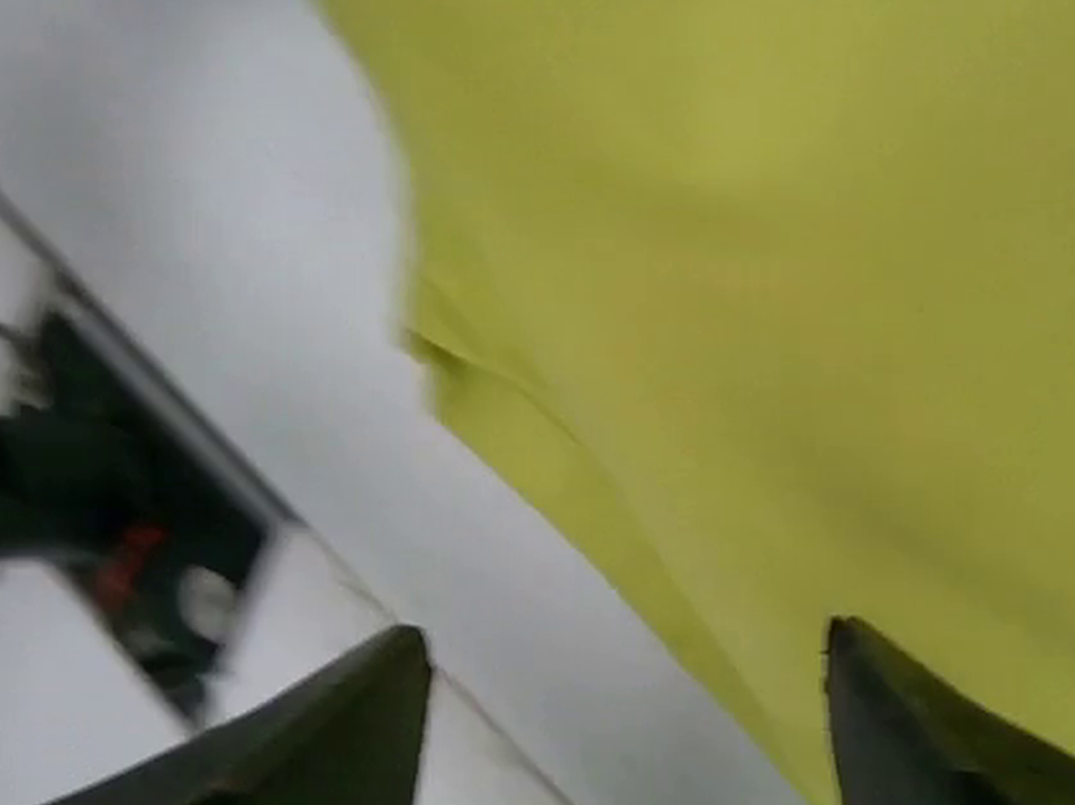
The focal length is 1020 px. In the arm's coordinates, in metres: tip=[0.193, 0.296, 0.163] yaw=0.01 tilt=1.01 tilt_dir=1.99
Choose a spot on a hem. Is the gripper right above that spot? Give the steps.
Hem: at (722, 678)
Where the gripper would land: (923, 592)
Error right in the picture ≈ -0.061 m
Error up in the picture ≈ -0.026 m
Picture right, in the arm's axes = (cos(yaw), sin(yaw)) = (cos(0.01), sin(0.01)) = (1.000, 0.010)
Picture up, in the arm's axes = (-sin(yaw), cos(yaw)) = (-0.010, 1.000)
Move = error right · picture right + error up · picture up = -0.061 · (1.000, 0.010) + (-0.026) · (-0.010, 1.000) = (-0.061, -0.027) m
New position = tip + move = (0.193, 0.296) + (-0.061, -0.027) = (0.132, 0.269) m
Distance to move = √((-0.061)² + (-0.027)²) = 0.067 m
Lined up (within 0.02 m)? 0.067 ≥ 0.02, so no
